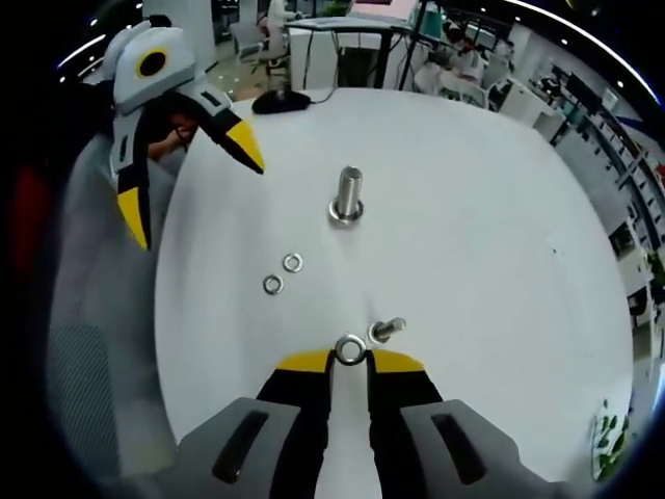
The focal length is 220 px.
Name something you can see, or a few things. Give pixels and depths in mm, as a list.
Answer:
- thin bolt (388,331): 148 mm
- thick bolt (347,194): 192 mm

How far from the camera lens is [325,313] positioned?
0.193 metres

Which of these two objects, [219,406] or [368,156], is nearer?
[219,406]

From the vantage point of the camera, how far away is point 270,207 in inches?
9.48

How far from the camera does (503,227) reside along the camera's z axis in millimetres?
259

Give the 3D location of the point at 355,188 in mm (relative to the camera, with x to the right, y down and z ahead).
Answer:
(13, -57, 187)

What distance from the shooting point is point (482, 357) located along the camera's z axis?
0.589 feet

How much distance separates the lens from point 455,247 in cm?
23.5

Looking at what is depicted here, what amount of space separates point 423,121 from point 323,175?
26.9 cm

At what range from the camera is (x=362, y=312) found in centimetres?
19.6

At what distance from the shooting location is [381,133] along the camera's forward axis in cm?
32.3

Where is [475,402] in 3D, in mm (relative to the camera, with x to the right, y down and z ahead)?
(139, 154, 157)

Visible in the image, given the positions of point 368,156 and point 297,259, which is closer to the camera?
point 297,259

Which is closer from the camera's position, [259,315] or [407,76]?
[259,315]

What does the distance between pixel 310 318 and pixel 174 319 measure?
148 mm

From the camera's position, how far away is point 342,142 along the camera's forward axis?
0.990ft

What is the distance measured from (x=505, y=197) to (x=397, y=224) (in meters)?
0.232

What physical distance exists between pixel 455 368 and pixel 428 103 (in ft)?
1.791
